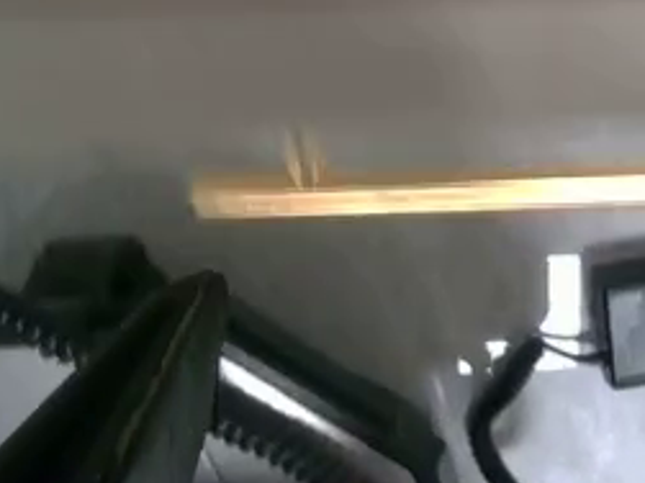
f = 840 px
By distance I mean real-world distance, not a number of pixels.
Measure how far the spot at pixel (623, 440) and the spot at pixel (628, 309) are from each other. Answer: 13.5 cm
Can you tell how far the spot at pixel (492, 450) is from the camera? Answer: 71.9 cm
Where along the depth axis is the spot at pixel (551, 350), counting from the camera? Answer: 69.7 cm
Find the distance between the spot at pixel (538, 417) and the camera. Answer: 71.0 cm
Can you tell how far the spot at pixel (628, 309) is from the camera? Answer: 65.6 cm
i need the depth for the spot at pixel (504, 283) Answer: 69.4 cm
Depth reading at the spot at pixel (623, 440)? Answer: 70.9 cm
